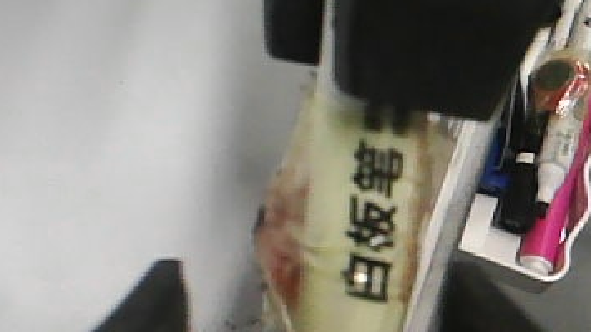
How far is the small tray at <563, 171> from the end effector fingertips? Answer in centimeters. 29.0 centimeters
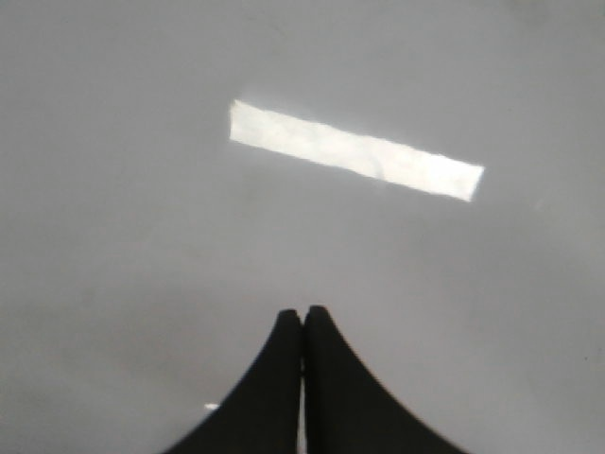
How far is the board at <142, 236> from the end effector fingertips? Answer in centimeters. 11.0 centimeters
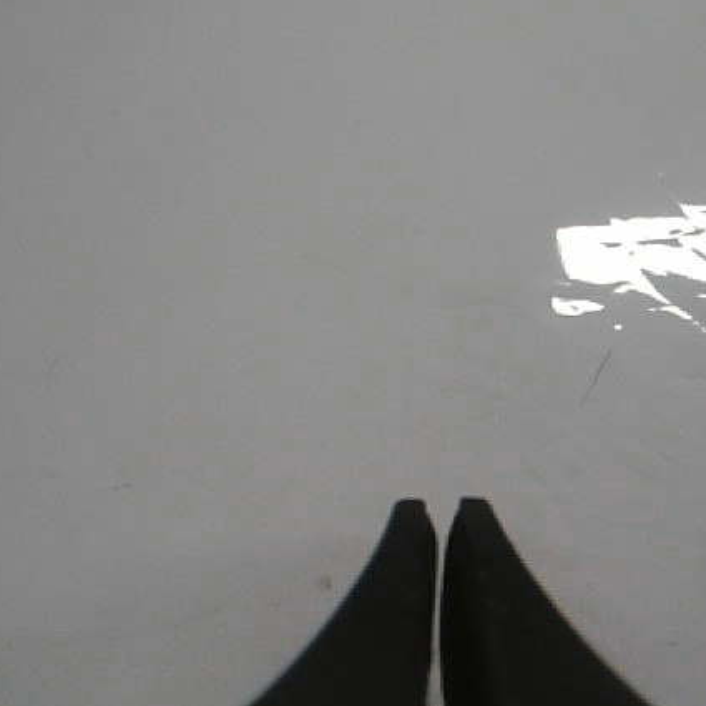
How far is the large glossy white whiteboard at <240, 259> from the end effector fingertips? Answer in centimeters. 14.8 centimeters
